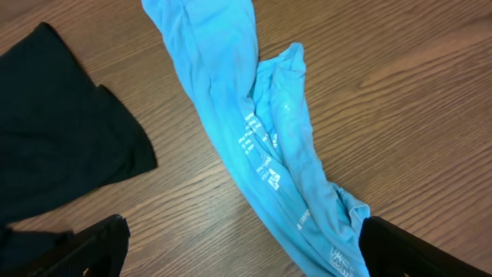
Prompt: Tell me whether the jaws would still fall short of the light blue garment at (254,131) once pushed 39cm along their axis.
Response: no

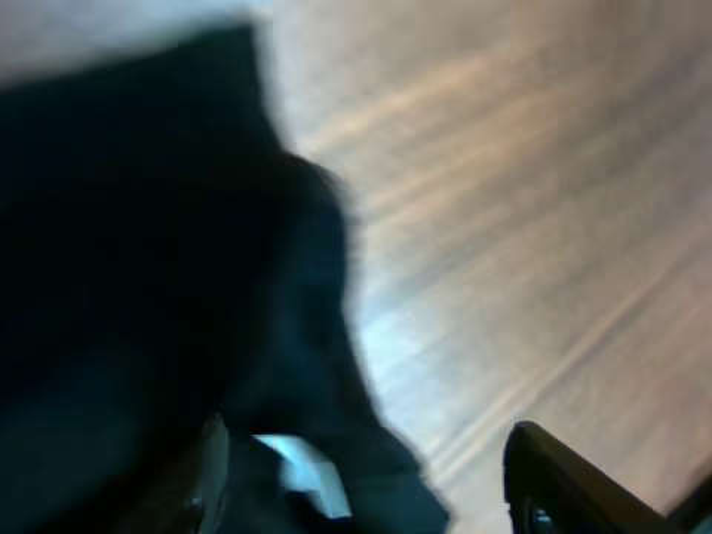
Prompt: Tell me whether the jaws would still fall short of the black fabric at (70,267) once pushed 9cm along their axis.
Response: no

